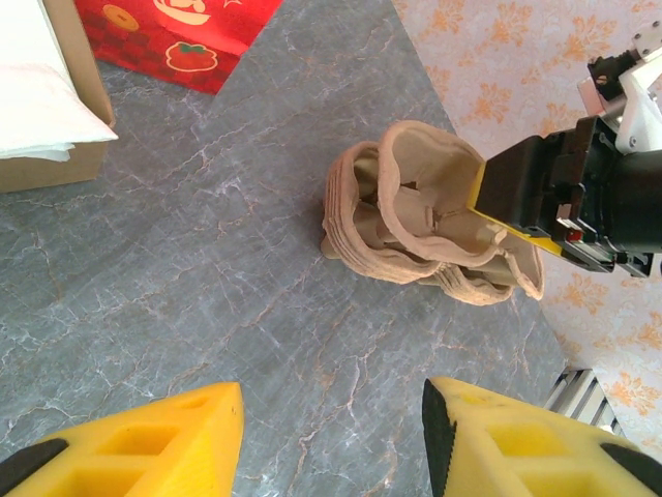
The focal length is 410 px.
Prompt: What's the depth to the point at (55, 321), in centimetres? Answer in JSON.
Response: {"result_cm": 21.9}

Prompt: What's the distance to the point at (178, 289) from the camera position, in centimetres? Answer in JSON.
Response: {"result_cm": 26.3}

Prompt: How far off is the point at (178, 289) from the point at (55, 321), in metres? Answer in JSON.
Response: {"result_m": 0.069}

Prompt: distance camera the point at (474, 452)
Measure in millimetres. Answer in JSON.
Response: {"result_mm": 60}

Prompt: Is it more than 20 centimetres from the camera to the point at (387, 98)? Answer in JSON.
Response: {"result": true}

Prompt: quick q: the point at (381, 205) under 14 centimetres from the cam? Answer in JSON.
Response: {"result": false}

